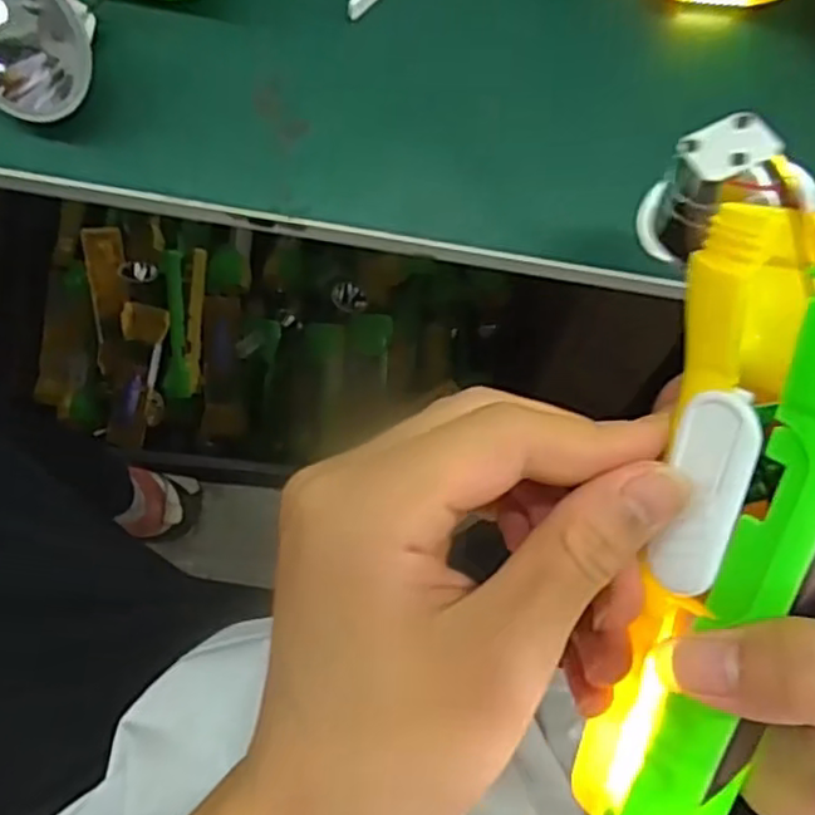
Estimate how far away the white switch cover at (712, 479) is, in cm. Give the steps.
Opposite edges: (735, 389), (668, 591)
Physical size ≈ 4.7 cm
Apparent size = √((735 - 668)² + (591 - 389)²) = 213 px
Focal length ≈ 790 px
Distance = focal length × physical size / apparent size = 790 × 4.7 / 213 = 17.4 cm
